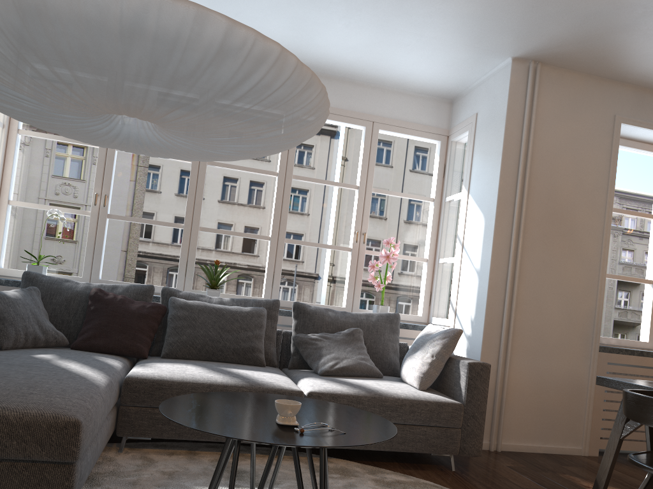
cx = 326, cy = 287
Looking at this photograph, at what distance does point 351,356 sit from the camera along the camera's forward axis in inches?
146

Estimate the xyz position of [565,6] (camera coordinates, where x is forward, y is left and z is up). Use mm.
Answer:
(3310, -1402, 1650)

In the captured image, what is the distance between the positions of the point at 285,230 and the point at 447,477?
233cm

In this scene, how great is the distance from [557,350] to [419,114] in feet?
7.47

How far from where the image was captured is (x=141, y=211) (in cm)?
5772

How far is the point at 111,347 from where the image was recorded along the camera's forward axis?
3407 millimetres

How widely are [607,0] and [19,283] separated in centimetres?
409

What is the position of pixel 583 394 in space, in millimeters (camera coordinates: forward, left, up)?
(4144, -1886, -792)

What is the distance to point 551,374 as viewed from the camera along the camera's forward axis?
4085mm

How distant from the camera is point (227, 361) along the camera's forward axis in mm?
3624

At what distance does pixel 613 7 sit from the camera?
327 cm

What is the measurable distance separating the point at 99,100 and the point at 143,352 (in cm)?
198

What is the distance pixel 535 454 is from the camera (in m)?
3.98

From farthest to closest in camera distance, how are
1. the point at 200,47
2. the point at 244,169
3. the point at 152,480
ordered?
1. the point at 244,169
2. the point at 152,480
3. the point at 200,47

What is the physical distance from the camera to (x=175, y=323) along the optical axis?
11.8 ft

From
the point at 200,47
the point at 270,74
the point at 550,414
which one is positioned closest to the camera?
the point at 200,47

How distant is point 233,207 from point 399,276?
1878 centimetres

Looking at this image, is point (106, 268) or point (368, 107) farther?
point (106, 268)

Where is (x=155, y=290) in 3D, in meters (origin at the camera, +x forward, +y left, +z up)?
(4.37, 1.32, -0.03)

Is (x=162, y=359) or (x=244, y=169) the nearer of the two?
(x=162, y=359)

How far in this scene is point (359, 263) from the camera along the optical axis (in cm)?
474

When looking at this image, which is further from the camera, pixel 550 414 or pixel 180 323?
pixel 550 414

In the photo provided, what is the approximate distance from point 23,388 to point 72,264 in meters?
60.2
